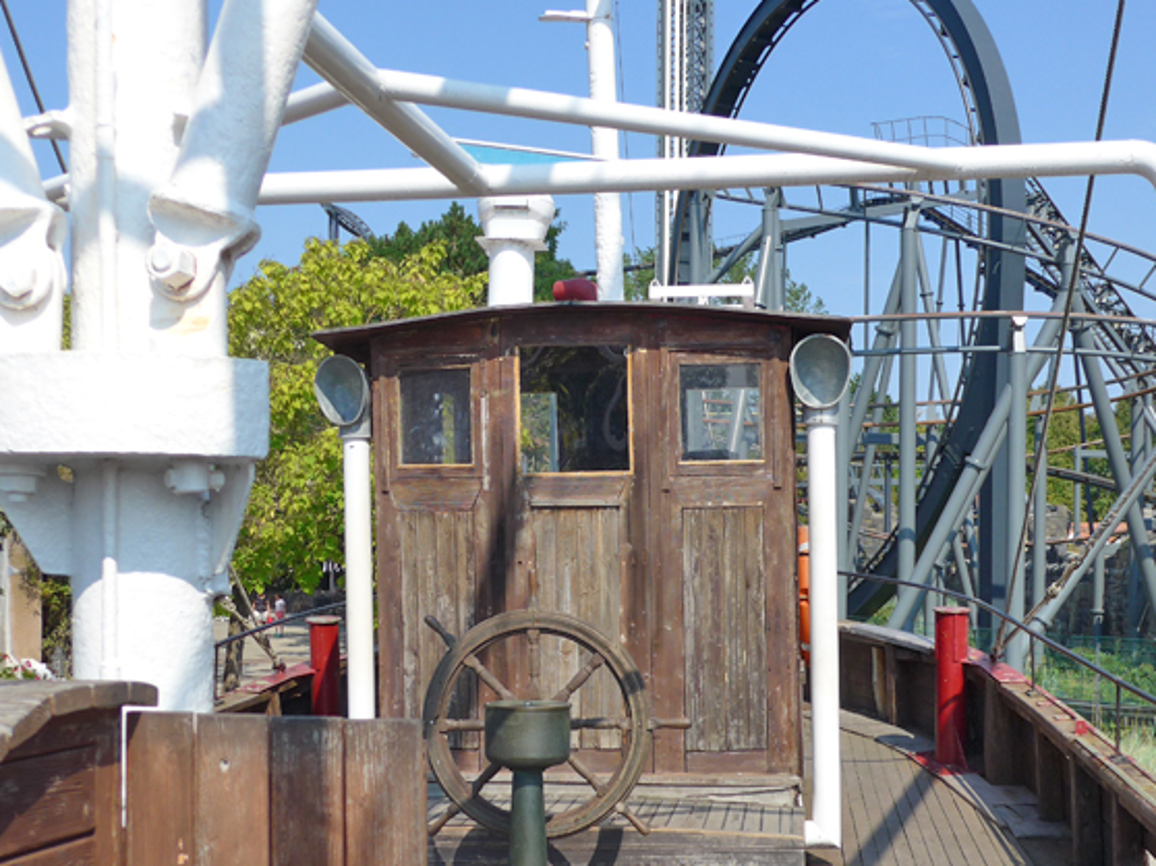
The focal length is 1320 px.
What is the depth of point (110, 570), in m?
2.205
